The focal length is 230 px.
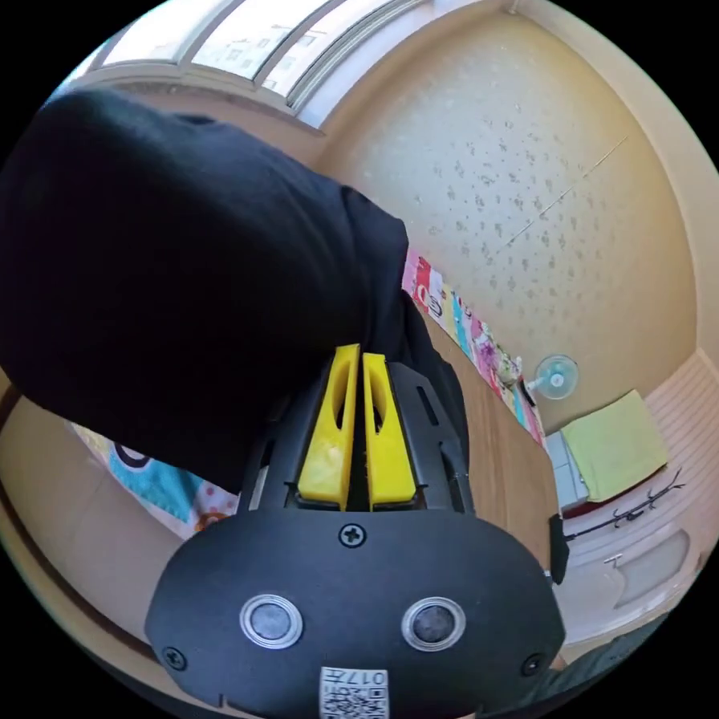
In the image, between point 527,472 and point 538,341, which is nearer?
point 527,472

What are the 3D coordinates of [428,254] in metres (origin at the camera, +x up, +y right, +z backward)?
(0.840, 0.556, -1.666)

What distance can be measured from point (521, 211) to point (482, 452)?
1663 millimetres

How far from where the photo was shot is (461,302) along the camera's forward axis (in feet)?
5.52

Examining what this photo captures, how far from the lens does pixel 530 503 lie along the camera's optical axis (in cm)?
83.7

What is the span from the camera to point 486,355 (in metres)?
1.39

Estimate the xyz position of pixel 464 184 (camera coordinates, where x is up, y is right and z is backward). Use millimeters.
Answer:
(1288, 765, -1267)

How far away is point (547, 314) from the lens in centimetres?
150.2

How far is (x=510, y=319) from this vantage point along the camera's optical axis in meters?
1.67

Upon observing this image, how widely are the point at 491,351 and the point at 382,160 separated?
5.490 feet

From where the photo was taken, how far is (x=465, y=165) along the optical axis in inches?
46.47

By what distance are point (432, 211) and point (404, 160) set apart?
1.545 ft

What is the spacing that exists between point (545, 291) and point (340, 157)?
6.620ft

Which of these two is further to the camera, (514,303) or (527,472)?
(514,303)

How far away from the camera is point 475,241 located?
4.831 ft

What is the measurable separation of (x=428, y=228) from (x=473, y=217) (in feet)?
1.19

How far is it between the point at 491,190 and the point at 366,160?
1001 millimetres

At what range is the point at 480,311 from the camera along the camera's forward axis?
1.75 metres

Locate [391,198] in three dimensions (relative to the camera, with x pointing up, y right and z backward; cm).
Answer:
(127.3, 25.4, -152.9)

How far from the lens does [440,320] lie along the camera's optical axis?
1.18m
